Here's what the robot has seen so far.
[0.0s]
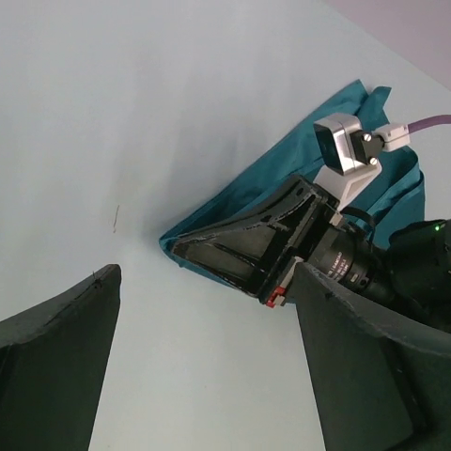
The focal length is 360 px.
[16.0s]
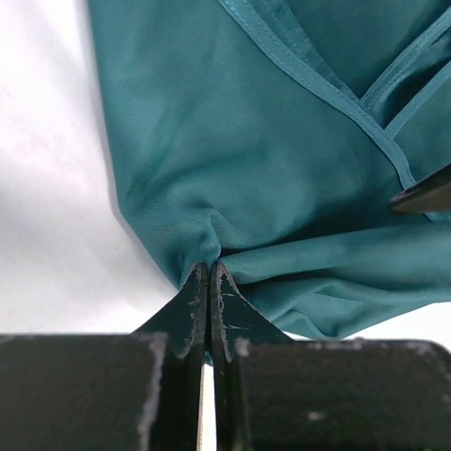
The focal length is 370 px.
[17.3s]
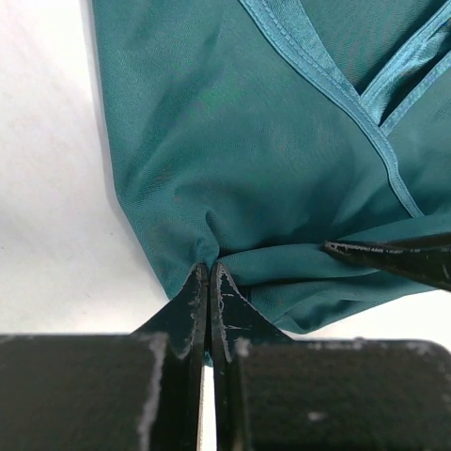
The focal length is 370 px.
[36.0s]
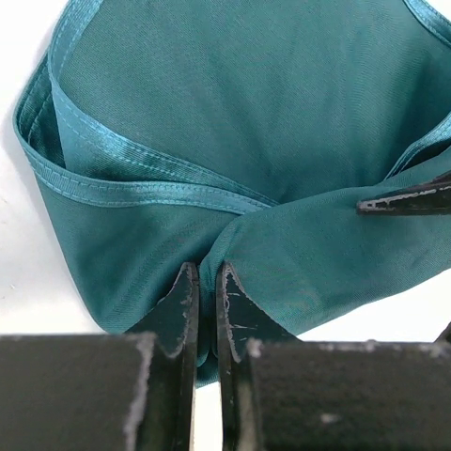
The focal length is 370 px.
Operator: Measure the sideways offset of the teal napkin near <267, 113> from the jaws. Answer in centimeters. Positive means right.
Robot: 2.8
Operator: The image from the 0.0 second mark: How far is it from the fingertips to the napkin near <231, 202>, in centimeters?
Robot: 24.9
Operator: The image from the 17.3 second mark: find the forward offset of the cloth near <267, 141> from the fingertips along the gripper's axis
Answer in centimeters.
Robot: 5.1
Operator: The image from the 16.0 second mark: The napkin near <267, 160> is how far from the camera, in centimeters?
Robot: 16.2
